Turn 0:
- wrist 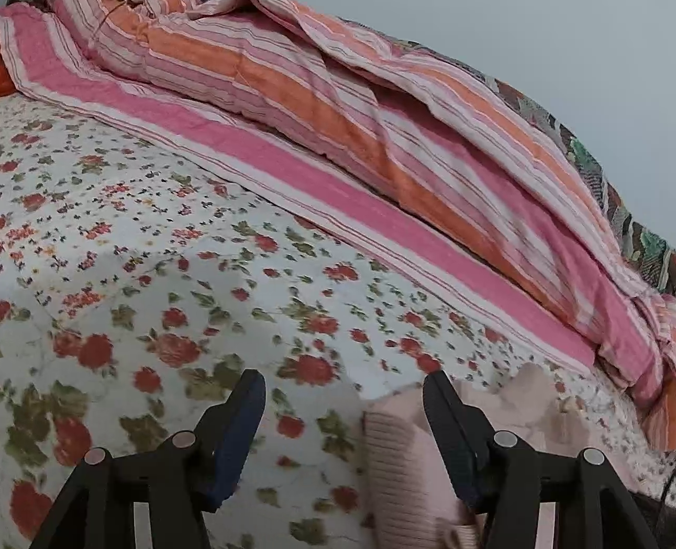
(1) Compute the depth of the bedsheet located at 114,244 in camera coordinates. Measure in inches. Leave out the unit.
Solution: 6.4
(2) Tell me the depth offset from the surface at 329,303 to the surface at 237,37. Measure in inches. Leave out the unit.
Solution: 3.0
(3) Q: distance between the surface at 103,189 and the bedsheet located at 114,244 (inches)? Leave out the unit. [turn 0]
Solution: 2.5
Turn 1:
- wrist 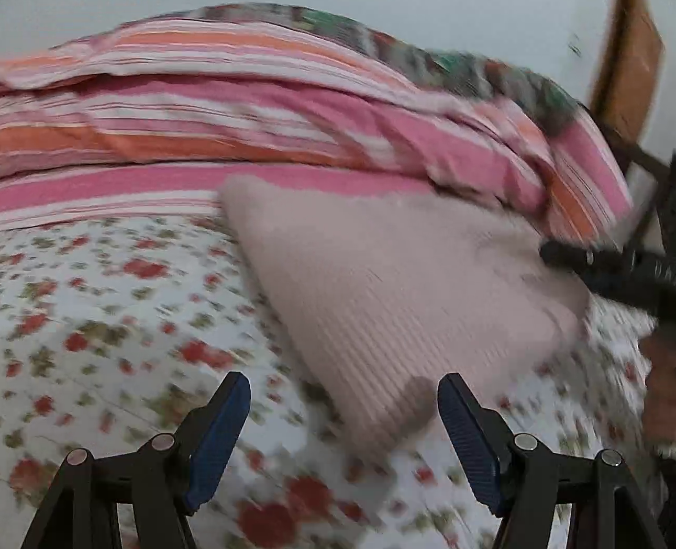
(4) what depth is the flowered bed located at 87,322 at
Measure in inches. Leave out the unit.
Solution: 6.3
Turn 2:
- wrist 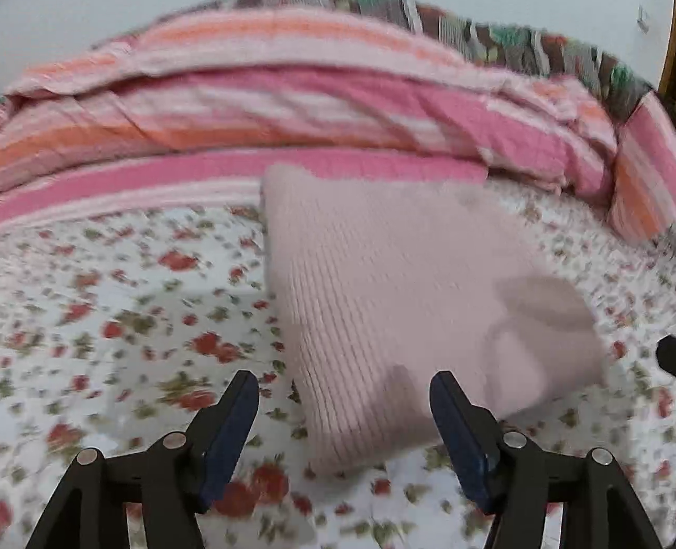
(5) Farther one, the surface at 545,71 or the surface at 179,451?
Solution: surface at 545,71
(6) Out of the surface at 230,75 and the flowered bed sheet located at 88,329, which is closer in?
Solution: flowered bed sheet located at 88,329
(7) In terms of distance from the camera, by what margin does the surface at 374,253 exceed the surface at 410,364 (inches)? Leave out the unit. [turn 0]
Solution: 3.6
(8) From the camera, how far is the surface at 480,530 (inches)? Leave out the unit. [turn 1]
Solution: 4.1
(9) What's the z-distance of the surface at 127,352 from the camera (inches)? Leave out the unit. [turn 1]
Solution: 6.0
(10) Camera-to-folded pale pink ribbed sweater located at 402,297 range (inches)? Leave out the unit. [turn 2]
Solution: 7.2
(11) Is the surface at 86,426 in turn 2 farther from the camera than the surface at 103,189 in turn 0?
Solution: No.
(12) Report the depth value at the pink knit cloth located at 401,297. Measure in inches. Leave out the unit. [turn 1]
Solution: 6.6
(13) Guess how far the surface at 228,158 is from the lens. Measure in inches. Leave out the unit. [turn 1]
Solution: 15.1
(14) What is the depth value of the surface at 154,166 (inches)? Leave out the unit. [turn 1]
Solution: 13.4
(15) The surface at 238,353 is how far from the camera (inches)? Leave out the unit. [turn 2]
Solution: 7.6
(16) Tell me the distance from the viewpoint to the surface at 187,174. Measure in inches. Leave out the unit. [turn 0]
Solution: 10.0
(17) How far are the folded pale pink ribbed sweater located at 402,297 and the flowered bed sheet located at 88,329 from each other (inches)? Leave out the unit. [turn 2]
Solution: 9.0
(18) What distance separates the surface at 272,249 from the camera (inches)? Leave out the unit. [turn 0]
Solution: 9.4
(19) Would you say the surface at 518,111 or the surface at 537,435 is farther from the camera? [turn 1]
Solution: surface at 518,111
